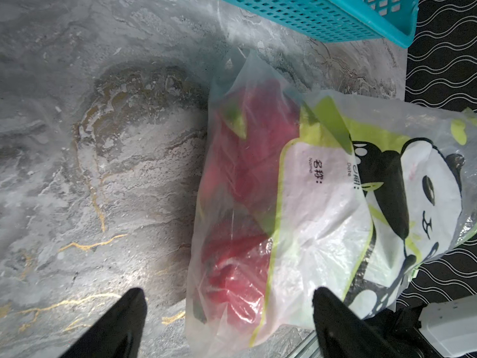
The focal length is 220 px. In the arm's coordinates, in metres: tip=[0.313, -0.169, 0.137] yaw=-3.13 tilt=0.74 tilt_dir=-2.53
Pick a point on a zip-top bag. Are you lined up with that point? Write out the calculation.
Zip-top bag: pixel (329, 203)
Where the gripper would land if lowered vertically: (147, 229)
Error right in the picture ≈ 0.082 m
Error up in the picture ≈ 0.031 m
Picture right, in the arm's axes = (cos(yaw), sin(yaw)) = (cos(-3.13), sin(-3.13)) = (-1.000, -0.012)
Picture up, in the arm's axes = (-sin(yaw), cos(yaw)) = (0.012, -1.000)
Move = error right × picture right + error up × picture up = 0.082 × (-1.000, -0.012) + 0.031 × (0.012, -1.000) = (-0.082, -0.032) m
Goal = tip + move = (0.313, -0.169) + (-0.082, -0.032) = (0.231, -0.201) m
Distance to move = √((-0.082)² + (-0.032)²) = 0.088 m
Lined up (within 0.02 m)? 0.088 ≥ 0.02, so no
